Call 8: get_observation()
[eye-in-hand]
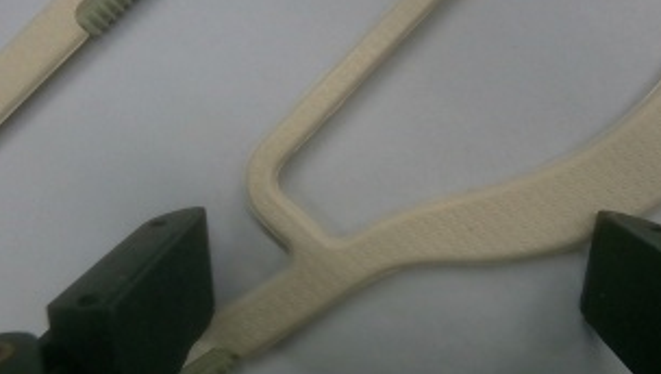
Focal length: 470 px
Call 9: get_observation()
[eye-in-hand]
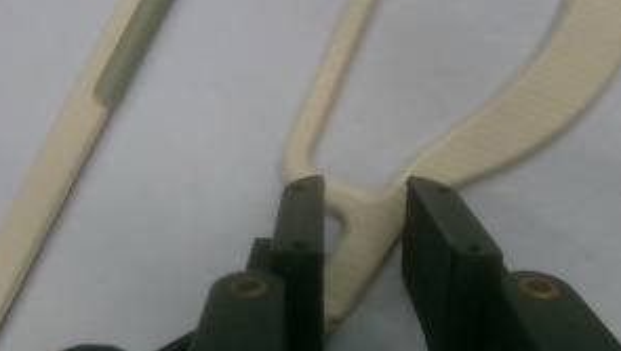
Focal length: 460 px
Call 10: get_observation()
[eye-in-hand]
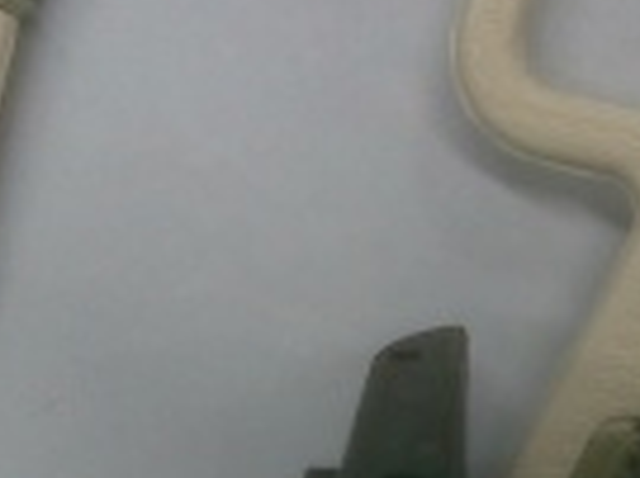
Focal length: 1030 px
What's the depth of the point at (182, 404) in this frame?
0.115 metres.
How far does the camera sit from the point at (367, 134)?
0.113 metres.
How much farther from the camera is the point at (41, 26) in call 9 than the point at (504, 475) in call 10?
0.023 metres.
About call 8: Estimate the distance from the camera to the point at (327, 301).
0.101 metres.
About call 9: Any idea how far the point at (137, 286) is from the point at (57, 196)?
0.033 metres.
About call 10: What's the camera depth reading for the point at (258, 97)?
0.116 metres.
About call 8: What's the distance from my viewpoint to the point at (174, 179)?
0.108 metres.
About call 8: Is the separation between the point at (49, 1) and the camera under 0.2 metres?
Yes.
